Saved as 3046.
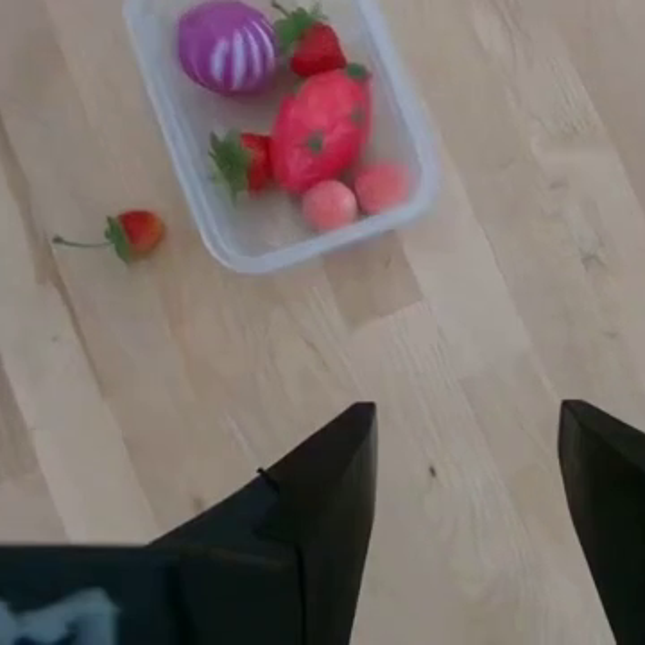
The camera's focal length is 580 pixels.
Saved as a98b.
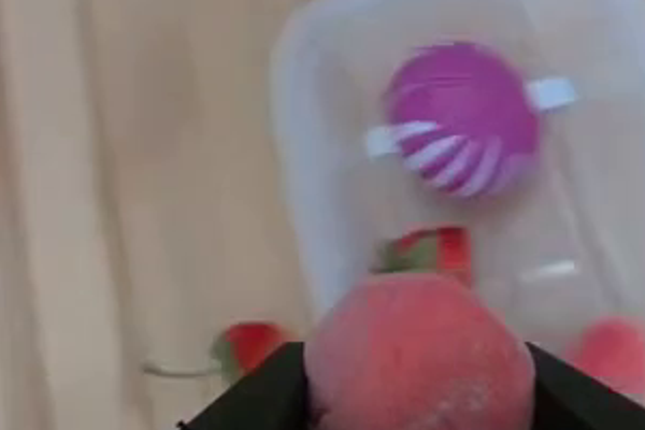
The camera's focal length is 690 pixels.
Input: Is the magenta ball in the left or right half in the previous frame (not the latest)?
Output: left
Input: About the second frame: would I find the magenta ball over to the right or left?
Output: right
